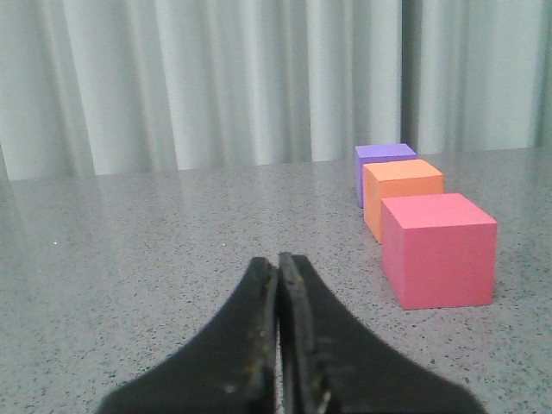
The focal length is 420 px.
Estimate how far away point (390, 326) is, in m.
0.28
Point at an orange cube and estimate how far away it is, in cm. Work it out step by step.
Position in the image: (412, 177)
Opposite edges: (364, 210), (424, 161)
Apparent span = √((424 − 364)² + (210 − 161)²) = 77 px
Real span ≈ 7.5 cm
Depth = focal length × real span / apparent span = 420 × 7.5 / 77 = 40.9 cm
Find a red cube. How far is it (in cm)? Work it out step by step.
Position in the image: (440, 237)
Opposite edges: (383, 252), (495, 249)
Apparent span = √((495 − 383)² + (252 − 249)²) = 112 px
Real span ≈ 7.9 cm
Depth = focal length × real span / apparent span = 420 × 7.9 / 112 = 29.6 cm
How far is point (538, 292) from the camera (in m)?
0.30
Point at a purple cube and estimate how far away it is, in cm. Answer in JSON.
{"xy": [366, 154], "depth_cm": 47.4}
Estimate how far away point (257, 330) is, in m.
0.08
